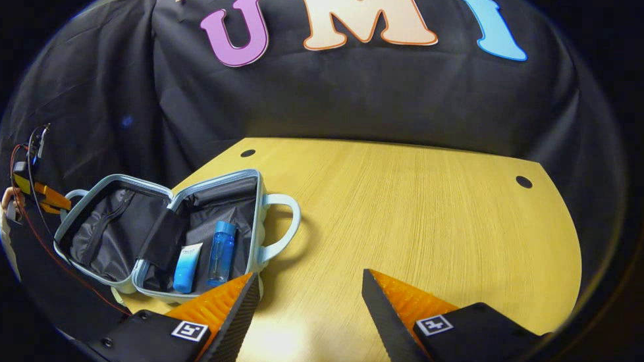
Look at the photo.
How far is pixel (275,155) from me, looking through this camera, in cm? 65.0
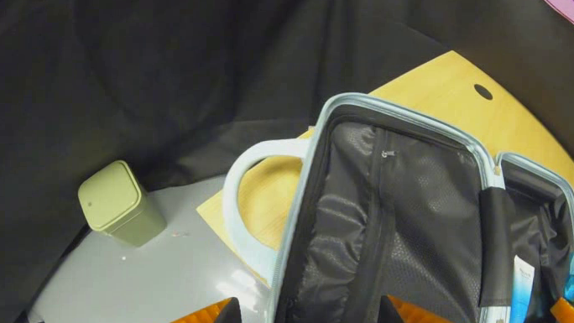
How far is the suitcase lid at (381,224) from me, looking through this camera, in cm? 21.3
